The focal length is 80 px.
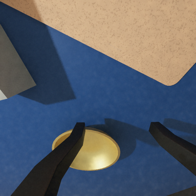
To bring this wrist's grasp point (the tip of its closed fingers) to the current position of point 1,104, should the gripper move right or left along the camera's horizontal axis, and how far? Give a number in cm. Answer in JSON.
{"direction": "left", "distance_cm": 14.9}

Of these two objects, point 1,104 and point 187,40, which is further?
point 1,104

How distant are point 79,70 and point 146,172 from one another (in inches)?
9.58

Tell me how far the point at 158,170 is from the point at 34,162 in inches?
10.15

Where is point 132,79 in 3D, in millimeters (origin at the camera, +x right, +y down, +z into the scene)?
(38, -20, 92)

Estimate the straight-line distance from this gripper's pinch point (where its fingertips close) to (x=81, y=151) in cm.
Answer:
9.4

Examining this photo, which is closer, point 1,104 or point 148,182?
point 1,104

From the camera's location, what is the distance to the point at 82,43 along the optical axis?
3.08 inches

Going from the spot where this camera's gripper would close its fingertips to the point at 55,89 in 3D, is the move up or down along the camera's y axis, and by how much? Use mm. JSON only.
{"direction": "up", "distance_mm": 42}

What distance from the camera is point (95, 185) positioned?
217mm

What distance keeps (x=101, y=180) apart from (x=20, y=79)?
26.2 centimetres

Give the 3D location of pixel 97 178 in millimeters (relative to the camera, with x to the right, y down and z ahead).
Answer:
(0, 189, 199)

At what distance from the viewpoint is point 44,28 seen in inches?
2.92

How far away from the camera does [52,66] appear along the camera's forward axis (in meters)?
0.088

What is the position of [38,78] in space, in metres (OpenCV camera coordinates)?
(-0.067, -0.022, 0.094)

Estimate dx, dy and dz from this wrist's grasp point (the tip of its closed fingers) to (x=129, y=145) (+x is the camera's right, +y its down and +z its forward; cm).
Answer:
(3.2, 4.9, 4.9)

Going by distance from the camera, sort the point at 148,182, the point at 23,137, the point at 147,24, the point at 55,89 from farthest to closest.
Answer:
1. the point at 148,182
2. the point at 23,137
3. the point at 55,89
4. the point at 147,24

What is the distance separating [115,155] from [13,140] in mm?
173

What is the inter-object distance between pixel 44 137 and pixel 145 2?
0.201 meters

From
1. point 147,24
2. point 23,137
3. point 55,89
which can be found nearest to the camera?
point 147,24

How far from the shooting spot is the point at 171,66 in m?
0.084

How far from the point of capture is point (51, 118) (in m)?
0.120

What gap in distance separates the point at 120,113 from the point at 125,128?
2.9cm

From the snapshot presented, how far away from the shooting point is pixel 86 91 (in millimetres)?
100

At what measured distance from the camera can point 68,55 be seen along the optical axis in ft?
0.273

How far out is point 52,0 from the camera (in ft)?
0.214
